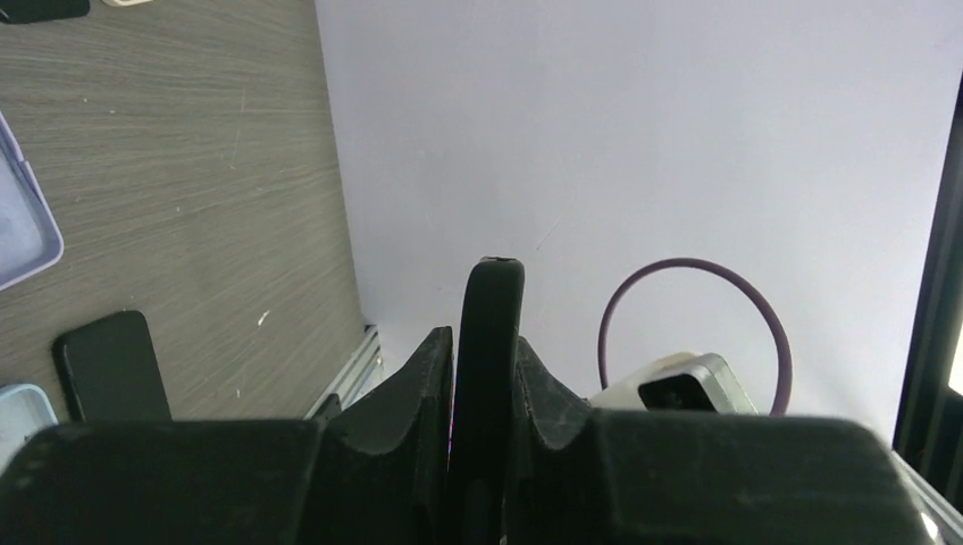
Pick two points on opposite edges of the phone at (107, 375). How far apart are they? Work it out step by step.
Actual size ≈ 6.9 cm
Opposite edges: (62, 387), (157, 362)
Apparent size = √((157 - 62)² + (387 - 362)²) = 98 px
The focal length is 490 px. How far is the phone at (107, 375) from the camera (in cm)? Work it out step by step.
Depth = focal length · actual size / apparent size = 490 · 6.9 / 98 = 34.5 cm
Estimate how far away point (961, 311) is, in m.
0.792
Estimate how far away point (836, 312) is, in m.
0.818
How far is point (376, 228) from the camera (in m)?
0.841
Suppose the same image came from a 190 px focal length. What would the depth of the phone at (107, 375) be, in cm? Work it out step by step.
Depth = focal length · actual size / apparent size = 190 · 6.9 / 98 = 13.4 cm
